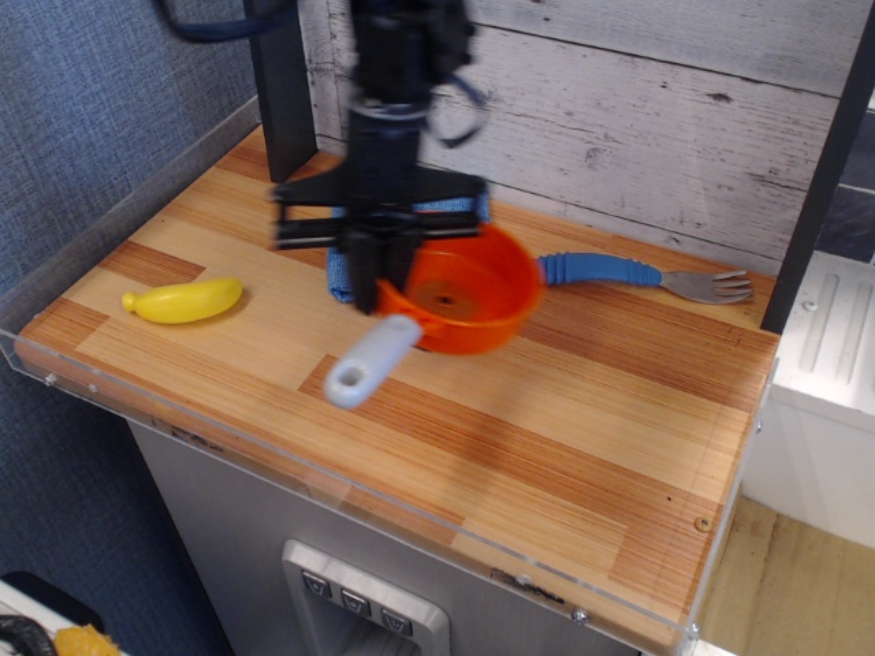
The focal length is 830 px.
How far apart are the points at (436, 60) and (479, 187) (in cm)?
7.3
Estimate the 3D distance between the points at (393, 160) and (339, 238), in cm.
4.9
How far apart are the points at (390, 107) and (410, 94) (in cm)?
1.0
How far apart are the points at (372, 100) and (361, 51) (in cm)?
2.0
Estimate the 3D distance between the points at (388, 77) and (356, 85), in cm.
1.7
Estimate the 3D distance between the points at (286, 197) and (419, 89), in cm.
7.6
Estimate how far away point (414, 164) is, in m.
0.371
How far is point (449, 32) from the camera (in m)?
0.338
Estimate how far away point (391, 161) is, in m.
0.367
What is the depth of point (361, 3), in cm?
34.9
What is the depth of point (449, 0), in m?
0.332
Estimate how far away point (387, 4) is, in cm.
34.6
